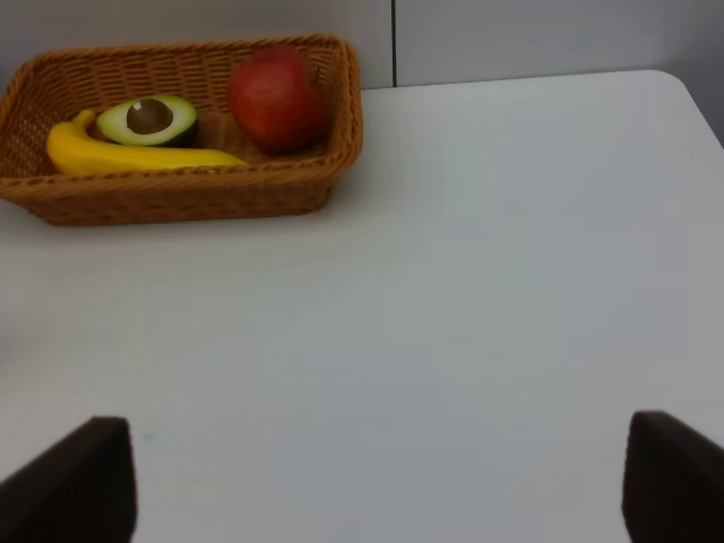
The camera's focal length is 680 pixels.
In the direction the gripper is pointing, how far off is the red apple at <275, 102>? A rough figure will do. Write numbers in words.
four hundred forty-four millimetres

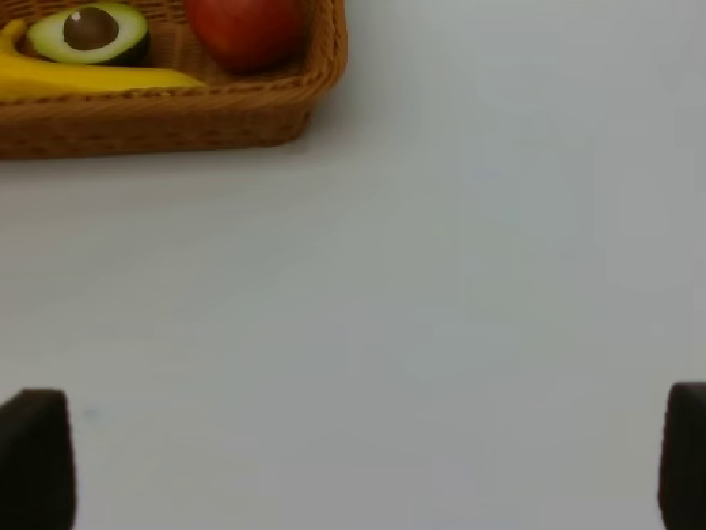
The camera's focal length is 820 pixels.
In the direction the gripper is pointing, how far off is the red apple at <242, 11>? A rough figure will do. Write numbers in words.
four hundred forty-four millimetres

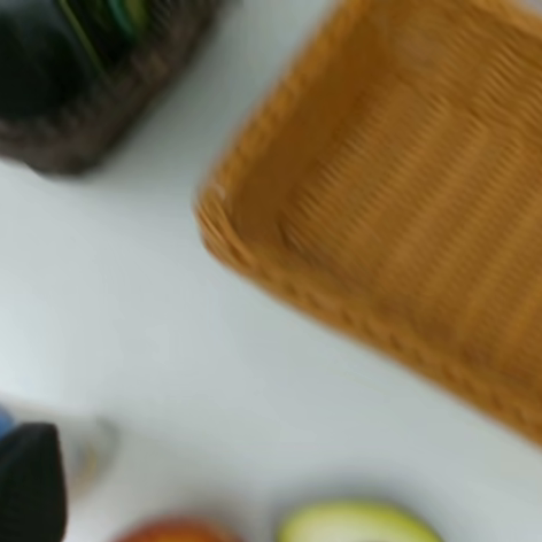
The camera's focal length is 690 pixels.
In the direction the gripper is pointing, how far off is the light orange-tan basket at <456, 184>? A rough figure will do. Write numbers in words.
two hundred eighty-seven millimetres

